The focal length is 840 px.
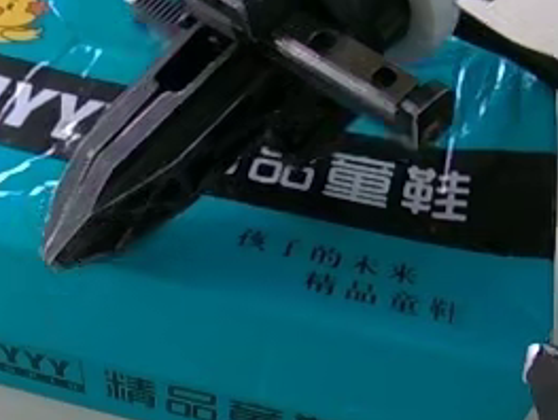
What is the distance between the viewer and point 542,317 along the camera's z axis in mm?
213

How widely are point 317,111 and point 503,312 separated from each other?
0.222ft

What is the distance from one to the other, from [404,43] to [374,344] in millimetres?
73

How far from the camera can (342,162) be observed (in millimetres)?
244

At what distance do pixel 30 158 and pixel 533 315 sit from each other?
0.453 feet

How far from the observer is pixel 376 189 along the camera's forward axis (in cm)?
23.8

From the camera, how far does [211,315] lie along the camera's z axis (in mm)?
213

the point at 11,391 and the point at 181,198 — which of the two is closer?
the point at 181,198

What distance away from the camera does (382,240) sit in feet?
0.74

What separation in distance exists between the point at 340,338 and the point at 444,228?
1.75 inches

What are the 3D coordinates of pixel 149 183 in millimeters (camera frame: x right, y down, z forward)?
(-30, -6, 198)

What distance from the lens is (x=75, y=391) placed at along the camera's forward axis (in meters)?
0.26

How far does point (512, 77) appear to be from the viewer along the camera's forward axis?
0.903 feet

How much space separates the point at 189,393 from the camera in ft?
0.79

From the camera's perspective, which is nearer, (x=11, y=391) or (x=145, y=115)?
(x=145, y=115)

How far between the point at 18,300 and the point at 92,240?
0.04 meters

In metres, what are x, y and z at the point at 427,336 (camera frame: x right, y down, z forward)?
(0.036, 0.031, 0.206)

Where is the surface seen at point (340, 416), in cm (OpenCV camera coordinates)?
(1.7, 5.7, 22.9)

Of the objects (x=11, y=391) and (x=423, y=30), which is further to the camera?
(x=11, y=391)

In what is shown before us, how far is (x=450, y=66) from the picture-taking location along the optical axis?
0.28 m

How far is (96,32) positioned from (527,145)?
134mm
